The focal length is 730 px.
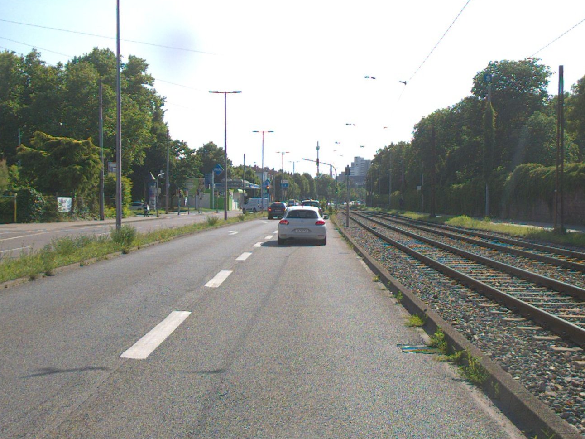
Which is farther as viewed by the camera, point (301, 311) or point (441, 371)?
point (301, 311)

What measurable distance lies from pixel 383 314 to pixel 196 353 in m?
3.59

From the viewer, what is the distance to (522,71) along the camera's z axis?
2627 inches

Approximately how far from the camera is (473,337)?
25.8 ft

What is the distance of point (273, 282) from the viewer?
14290 mm

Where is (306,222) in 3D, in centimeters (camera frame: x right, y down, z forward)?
(49, 9, 2582)

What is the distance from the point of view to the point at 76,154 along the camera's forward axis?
185 feet

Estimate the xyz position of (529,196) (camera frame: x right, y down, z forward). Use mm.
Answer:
(15990, -1453, 48813)

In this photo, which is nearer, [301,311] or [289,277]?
[301,311]

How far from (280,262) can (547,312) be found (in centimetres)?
958

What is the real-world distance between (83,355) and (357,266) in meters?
11.0

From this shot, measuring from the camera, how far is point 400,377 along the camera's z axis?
643cm

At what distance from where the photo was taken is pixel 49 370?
6.64 metres

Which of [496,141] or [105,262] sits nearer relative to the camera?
[105,262]

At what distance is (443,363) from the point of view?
7205mm

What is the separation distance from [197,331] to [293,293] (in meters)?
3.88

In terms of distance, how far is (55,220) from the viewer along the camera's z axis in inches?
2045

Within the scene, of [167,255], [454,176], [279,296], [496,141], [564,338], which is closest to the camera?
[564,338]

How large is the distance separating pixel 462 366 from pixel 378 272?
29.9ft

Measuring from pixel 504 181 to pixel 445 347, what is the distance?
4903 cm

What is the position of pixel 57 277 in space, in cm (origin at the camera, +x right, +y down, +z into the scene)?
(-463, 108, 1457)

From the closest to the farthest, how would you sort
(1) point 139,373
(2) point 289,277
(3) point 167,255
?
(1) point 139,373
(2) point 289,277
(3) point 167,255

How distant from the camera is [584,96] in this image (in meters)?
33.0
